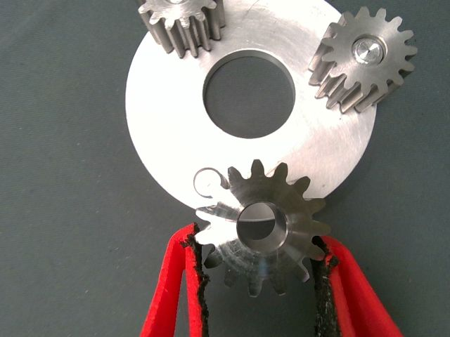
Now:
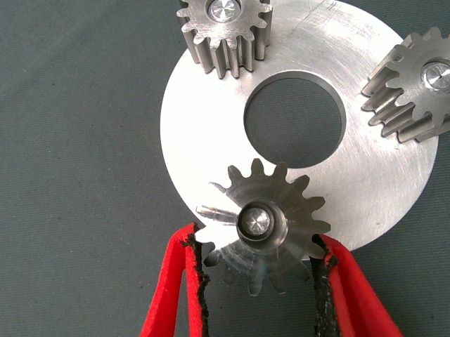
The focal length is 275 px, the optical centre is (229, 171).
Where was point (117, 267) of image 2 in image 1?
[89, 233]
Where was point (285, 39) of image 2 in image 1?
[239, 20]
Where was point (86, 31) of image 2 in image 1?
[52, 13]
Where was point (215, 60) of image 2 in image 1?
[172, 40]
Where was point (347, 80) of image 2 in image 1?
[296, 57]
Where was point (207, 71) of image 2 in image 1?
[168, 51]
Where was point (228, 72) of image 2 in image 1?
[188, 52]
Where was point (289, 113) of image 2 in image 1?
[245, 89]
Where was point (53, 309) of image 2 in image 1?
[30, 273]
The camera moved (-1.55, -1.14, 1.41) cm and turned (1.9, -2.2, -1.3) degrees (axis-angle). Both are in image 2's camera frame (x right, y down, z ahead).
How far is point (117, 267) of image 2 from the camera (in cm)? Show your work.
Match in image 1: (89, 233)
Lens distortion: small
Without the rotation = (89, 233) rotated by (-1.9, 2.2, 1.3) degrees = (100, 238)
Parallax in y = 238 - 267 = -29 px
Pixels from centre = 238 - 171 = 67 px
Depth = (focal length * move down - pixels from centre * move ahead) / parallax = (275 * (-1.14) - 67 * 1.41) / (-29) = (-313.5 - 94.47) / (-29) = -407.97 / (-29) = 14.1 cm
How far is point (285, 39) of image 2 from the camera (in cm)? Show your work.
Match in image 1: (239, 20)
Lens distortion: small
Without the rotation = (239, 20) rotated by (-1.9, 2.2, 1.3) degrees = (253, 32)
Parallax in x = 253 - 285 = -32 px
Pixels from centre = 253 - 229 = 24 px
Depth = (focal length * move right - pixels from centre * move ahead) / parallax = (275 * (-1.55) - 24 * 1.41) / (-32) = (-426.25 - 33.84) / (-32) = -460.09 / (-32) = 14.4 cm
